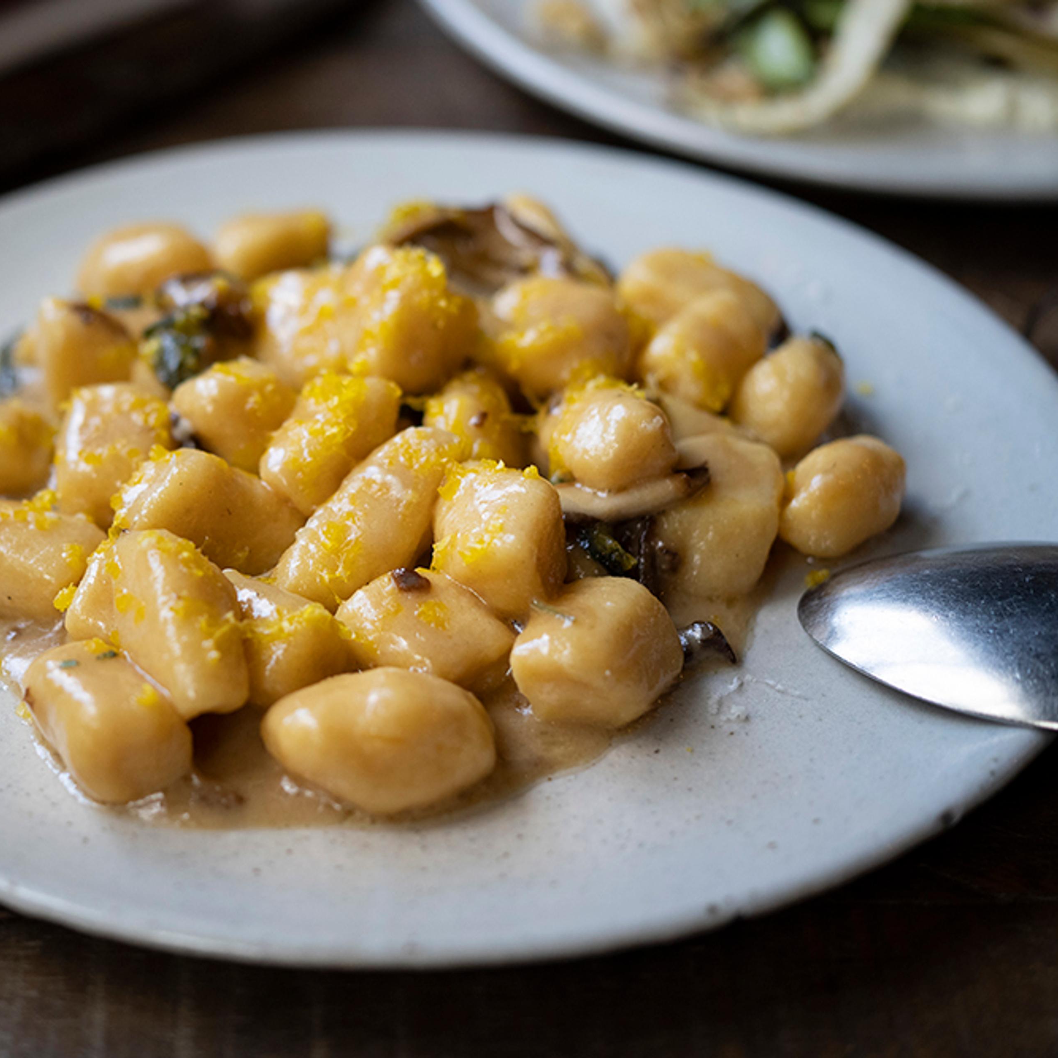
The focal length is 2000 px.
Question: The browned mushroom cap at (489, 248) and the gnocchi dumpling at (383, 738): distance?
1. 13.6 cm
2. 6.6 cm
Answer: 1

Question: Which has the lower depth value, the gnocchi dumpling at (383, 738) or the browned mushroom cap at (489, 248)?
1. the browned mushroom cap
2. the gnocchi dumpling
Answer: 2

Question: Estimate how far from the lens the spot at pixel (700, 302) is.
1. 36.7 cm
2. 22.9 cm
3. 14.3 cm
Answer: 1

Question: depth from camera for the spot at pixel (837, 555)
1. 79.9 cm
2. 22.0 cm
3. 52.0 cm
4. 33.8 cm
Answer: 4

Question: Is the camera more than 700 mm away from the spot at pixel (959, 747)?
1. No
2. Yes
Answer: 1

